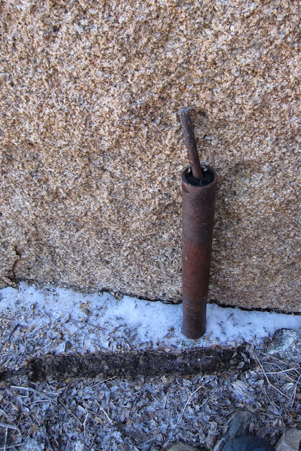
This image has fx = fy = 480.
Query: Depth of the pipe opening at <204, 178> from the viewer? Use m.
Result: Roughly 0.915 metres
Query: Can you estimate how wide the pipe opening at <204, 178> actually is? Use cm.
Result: Roughly 5.5 centimetres
